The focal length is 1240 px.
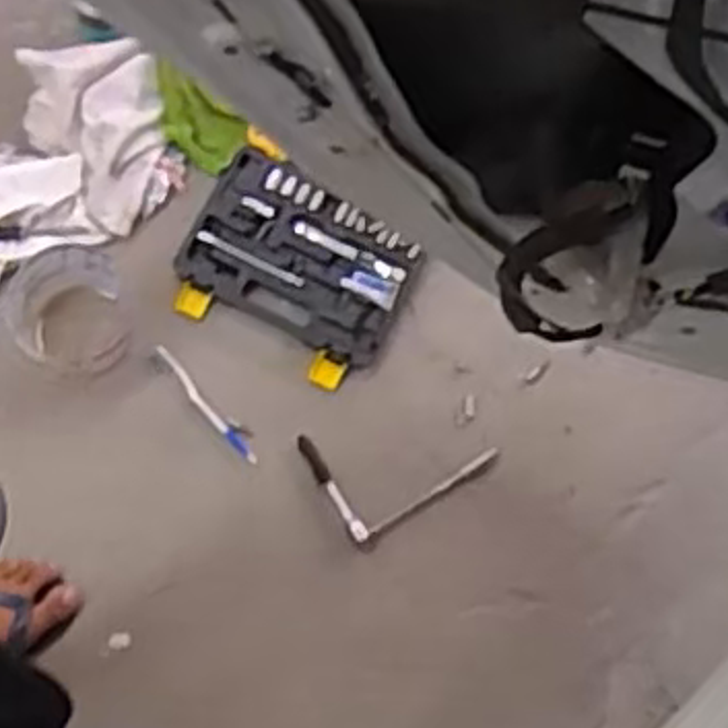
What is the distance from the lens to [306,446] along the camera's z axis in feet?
4.920

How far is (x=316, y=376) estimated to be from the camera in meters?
1.516

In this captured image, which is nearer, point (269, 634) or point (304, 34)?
point (304, 34)

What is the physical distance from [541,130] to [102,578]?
2.630 feet

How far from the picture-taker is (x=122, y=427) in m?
1.493

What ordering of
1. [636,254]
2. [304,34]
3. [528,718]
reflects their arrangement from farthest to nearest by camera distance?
[528,718] → [636,254] → [304,34]

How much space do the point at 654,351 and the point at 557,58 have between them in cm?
36.2

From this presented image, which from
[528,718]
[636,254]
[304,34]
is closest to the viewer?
[304,34]

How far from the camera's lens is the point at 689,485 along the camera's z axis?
5.080ft

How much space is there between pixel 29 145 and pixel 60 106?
0.065 metres

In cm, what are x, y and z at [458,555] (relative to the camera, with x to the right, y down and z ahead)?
(11.0, 22.3, 148.3)

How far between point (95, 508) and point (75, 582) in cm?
8.8

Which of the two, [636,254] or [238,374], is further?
[238,374]

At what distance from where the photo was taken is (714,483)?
1.554 m

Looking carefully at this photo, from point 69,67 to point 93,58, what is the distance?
0.114 feet

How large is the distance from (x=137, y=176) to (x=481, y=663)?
0.717m

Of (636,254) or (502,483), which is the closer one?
(636,254)

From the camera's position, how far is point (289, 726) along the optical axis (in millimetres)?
1438

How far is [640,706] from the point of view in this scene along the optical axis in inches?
57.74

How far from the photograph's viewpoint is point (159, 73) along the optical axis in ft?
5.102

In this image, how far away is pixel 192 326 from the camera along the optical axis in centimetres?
151.3

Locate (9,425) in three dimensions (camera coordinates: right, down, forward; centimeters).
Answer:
(-42.8, 7.5, 148.2)

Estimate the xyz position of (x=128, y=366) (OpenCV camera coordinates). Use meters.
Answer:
(-0.287, 0.003, 1.501)
